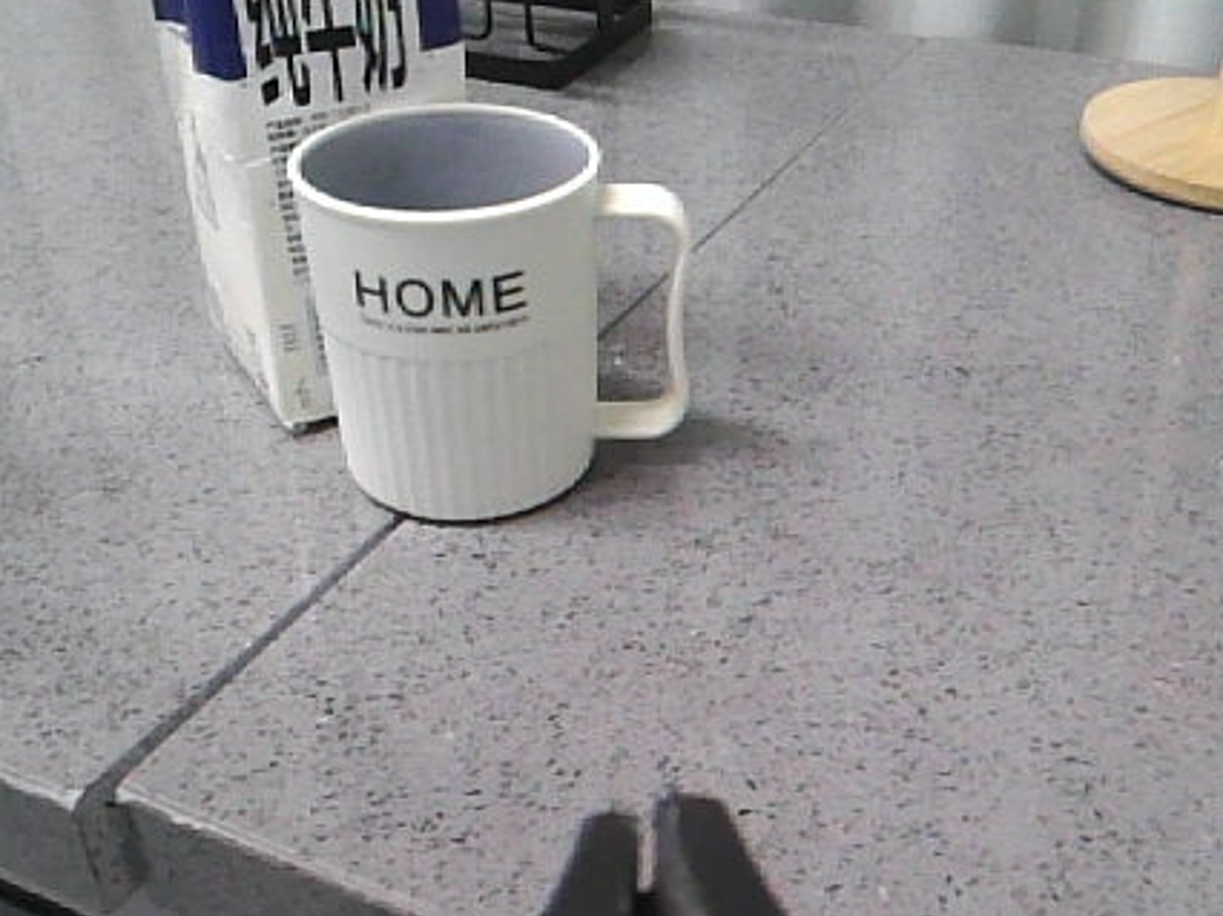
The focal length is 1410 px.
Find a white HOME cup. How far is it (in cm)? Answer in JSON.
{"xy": [446, 216], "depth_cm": 34.6}
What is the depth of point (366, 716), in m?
0.342
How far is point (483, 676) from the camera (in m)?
0.354
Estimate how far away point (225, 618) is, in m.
0.372
